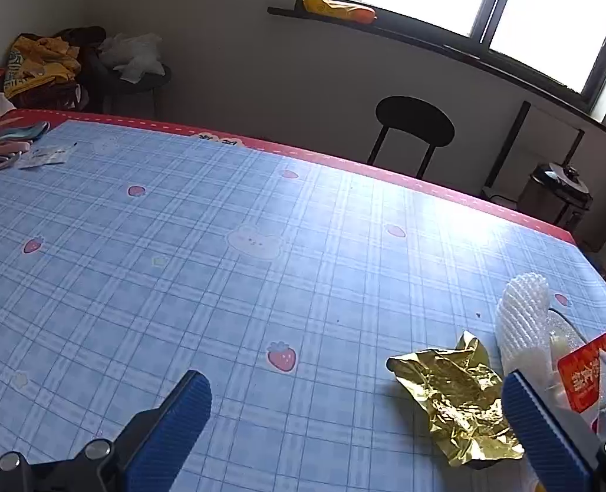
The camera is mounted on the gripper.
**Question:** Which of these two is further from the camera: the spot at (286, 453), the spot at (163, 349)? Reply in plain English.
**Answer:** The more distant is the spot at (163, 349).

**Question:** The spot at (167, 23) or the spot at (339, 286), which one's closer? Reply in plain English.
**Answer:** That's the spot at (339, 286).

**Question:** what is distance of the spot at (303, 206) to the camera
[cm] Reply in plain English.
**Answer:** Roughly 48.0 centimetres from the viewpoint.

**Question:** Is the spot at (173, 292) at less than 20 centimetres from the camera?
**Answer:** No.

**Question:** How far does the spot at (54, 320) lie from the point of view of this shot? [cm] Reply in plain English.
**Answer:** Close to 27.7 centimetres.

